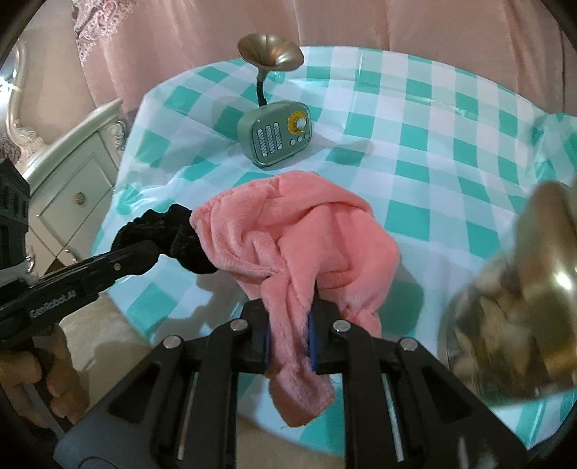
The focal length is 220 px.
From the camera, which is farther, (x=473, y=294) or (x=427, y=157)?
(x=427, y=157)

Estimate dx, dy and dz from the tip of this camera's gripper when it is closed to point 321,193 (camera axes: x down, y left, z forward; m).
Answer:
(-0.058, -0.020, 0.024)

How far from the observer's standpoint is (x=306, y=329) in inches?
3.29

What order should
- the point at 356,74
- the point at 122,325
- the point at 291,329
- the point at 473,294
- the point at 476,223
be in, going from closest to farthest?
the point at 291,329 < the point at 473,294 < the point at 122,325 < the point at 476,223 < the point at 356,74

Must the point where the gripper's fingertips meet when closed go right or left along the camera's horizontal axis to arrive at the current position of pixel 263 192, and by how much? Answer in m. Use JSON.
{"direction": "left", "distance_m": 0.019}

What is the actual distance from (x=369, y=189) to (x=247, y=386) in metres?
0.267

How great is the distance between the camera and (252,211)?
0.134 meters

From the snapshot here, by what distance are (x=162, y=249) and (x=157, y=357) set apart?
0.107 meters

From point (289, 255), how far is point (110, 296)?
26.9 cm

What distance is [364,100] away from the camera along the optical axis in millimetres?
389

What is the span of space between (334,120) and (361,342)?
1.426ft

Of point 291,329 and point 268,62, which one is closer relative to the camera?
point 291,329

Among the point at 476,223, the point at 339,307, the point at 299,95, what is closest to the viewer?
the point at 339,307

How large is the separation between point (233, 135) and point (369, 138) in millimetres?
255

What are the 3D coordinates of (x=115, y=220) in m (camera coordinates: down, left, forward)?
(-0.006, 0.303, 0.294)

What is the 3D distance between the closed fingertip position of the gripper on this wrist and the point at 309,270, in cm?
3.1

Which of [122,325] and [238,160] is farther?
[238,160]

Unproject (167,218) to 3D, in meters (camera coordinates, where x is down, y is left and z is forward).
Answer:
(-0.005, 0.101, 0.161)

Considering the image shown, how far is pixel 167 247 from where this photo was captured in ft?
0.485

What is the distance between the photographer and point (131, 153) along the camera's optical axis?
31.3 cm

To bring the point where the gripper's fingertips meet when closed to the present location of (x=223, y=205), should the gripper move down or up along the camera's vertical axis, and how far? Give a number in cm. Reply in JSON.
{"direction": "up", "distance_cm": 4.9}

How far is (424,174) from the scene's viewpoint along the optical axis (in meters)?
0.294

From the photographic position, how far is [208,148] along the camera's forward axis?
0.362 metres

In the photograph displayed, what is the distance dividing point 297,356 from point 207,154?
37.2 cm

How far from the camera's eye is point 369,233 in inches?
5.52

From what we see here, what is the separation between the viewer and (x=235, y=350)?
0.068 meters

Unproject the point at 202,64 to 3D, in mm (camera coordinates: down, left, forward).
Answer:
(-446, 248, 462)
